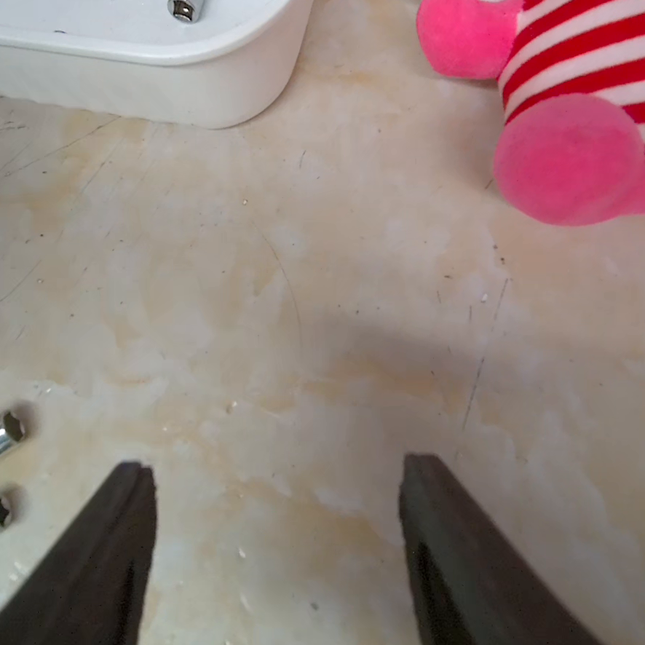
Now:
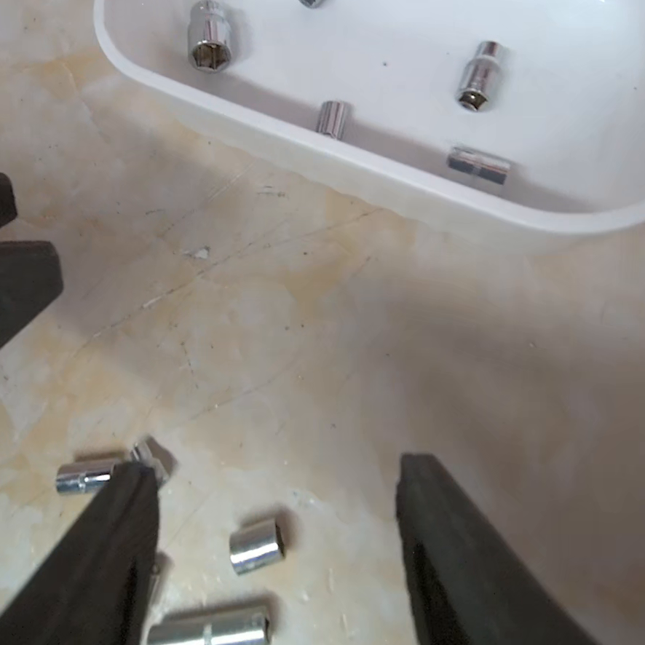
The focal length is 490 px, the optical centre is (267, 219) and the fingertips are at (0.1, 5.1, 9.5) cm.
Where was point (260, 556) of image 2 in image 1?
out of view
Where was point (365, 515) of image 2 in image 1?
[102, 385]
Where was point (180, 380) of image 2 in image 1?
out of view
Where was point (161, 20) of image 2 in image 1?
out of view
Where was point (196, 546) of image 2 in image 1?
out of view
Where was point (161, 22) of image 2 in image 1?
out of view
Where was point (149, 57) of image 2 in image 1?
out of view
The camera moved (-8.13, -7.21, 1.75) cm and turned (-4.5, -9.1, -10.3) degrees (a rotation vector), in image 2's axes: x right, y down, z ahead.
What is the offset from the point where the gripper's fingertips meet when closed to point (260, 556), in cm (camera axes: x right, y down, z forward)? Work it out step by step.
Match in image 1: out of view, so can't triangulate
Depth ≈ 18.6 cm
Right of the camera ≈ -0.3 cm
Down from the camera ≈ 12.0 cm
From the fingertips = (right, down, depth) − fingertips = (-0.3, 12.0, 18.6) − (0.1, 5.1, 9.5) = (-0.4, 6.9, 9.1) cm
If I closed now, would that point be between the fingertips? no
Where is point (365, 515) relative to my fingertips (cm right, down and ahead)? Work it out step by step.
Match in image 1: (102, 385)
Lens distortion: small
With the camera's turn undone = (102, 385) rotated by (4.5, 9.1, 10.3) degrees = (165, 314)
Disparity in y = 314 − 515 = -201 px
Pixels from centre = 314 − 219 = 95 px
Depth = (focal length × move down − pixels from centre × move ahead) ÷ disparity = (490 × (-7.21) − 95 × 1.75) ÷ (-201) = (-3532.9 − 166.25) ÷ (-201) = -3699.15 ÷ (-201) = 18.4 cm
Right of the camera ≈ 3.7 cm
Down from the camera ≈ 10.4 cm
From the fingertips = (right, down, depth) − fingertips = (3.7, 10.4, 18.4) − (0.1, 5.1, 9.5) = (3.6, 5.3, 8.9) cm
If I closed now, would that point be between the fingertips? no
